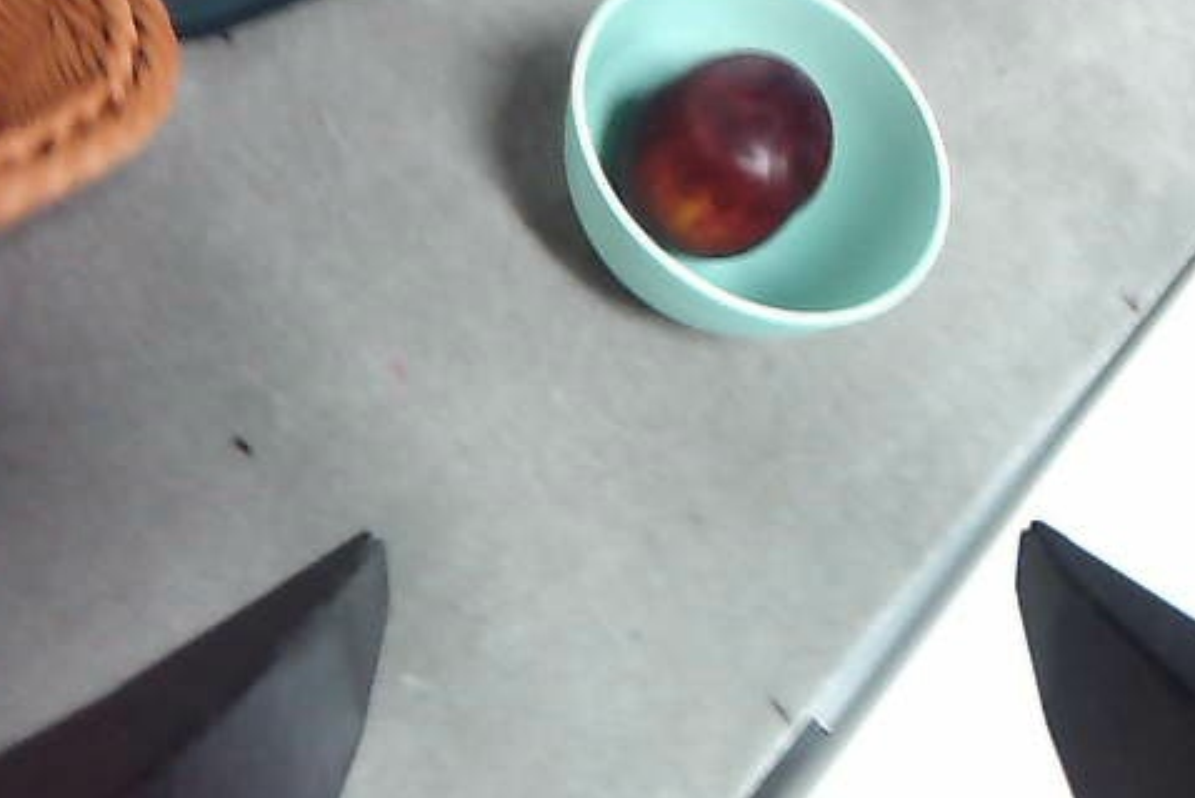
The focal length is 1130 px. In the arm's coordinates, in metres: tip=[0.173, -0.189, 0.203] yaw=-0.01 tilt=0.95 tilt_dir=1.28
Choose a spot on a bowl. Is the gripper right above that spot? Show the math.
Bowl: at (876, 273)
Spot straight below the gripper: (434, 785)
Gap right in the image ≈ 0.108 m
Gap up in the image ≈ 0.140 m
Image right, in the arm's axes = (cos(yaw), sin(yaw)) = (cos(-0.01), sin(-0.01)) = (1.000, -0.010)
Image up, in the arm's axes = (-sin(yaw), cos(yaw)) = (0.010, 1.000)
Move = gap right × image right + gap up × image up = 0.108 × (1.000, -0.010) + 0.140 × (0.010, 1.000) = (0.109, 0.139) m
New position = tip + move = (0.173, -0.189) + (0.109, 0.139) = (0.282, -0.050) m
Length of the move = √(0.109² + 0.139²) = 0.177 m
Lined up (within 0.02 m)? 0.177 ≥ 0.02, so no
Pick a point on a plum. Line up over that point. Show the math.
Plum: at (733, 151)
Spot straight below the gripper: (434, 785)
Gap right in the image ≈ 0.055 m
Gap up in the image ≈ 0.162 m
Image right, in the arm's axes = (cos(yaw), sin(yaw)) = (cos(-0.01), sin(-0.01)) = (1.000, -0.010)
Image up, in the arm's axes = (-sin(yaw), cos(yaw)) = (0.010, 1.000)
Move = gap right × image right + gap up × image up = 0.055 × (1.000, -0.010) + 0.162 × (0.010, 1.000) = (0.057, 0.161) m
New position = tip + move = (0.173, -0.189) + (0.057, 0.161) = (0.230, -0.028) m
Length of the move = √(0.057² + 0.161²) = 0.171 m
Lined up to begin with (within 0.02 m)? 0.171 ≥ 0.02, so no
